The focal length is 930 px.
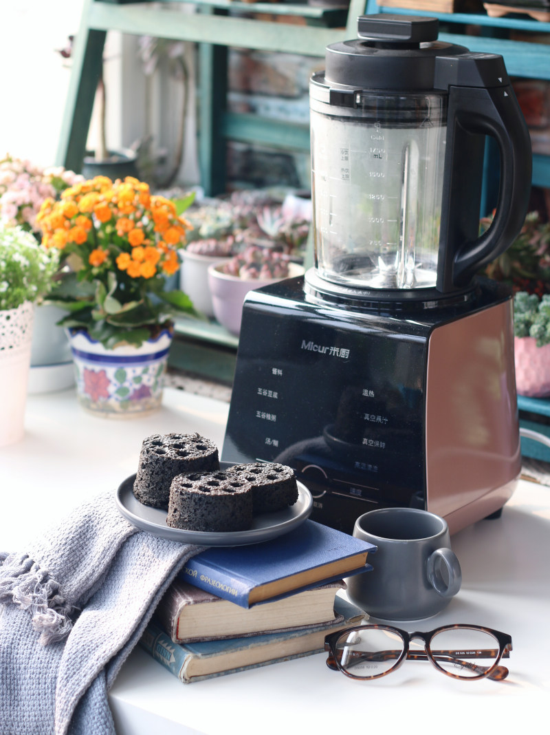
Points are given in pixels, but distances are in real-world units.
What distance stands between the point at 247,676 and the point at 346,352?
32 cm

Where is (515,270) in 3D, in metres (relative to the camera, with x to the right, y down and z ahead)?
(0.39, -0.16, 1.50)

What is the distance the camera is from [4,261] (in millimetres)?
1146

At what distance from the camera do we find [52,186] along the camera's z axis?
1.39 meters

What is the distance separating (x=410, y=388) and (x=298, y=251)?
0.88 meters

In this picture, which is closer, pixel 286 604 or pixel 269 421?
pixel 286 604

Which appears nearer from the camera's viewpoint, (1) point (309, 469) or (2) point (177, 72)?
(1) point (309, 469)

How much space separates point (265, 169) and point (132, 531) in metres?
1.60

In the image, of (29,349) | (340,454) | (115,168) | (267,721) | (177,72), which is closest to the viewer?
(267,721)

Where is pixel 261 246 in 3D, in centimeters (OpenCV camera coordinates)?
(-3, -23, 174)

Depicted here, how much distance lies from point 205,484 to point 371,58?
1.38ft

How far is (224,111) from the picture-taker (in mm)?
2148

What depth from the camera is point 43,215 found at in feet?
4.18

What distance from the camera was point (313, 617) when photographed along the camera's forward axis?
77 centimetres

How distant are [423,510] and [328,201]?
351 mm

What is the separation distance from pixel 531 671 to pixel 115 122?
1.93m

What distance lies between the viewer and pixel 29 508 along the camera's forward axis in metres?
1.02

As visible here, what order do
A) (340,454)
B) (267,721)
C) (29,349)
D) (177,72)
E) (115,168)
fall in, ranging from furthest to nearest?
(177,72)
(115,168)
(29,349)
(340,454)
(267,721)

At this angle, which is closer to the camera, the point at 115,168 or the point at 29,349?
the point at 29,349

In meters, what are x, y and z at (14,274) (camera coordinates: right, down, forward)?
(-0.33, -0.12, 1.16)

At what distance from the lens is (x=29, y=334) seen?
3.94 feet

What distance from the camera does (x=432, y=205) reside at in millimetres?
950

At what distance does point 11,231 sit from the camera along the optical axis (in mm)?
1196
